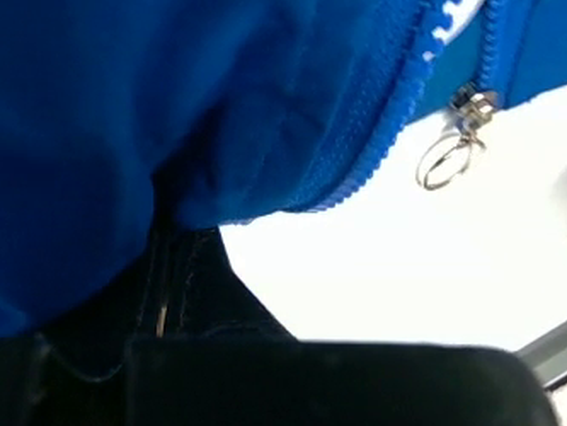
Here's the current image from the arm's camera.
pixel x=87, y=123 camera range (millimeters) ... 108
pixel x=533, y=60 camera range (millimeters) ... 177
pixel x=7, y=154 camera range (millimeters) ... 104
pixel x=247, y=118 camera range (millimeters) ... 135
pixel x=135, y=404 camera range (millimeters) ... 34
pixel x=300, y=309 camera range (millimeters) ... 209
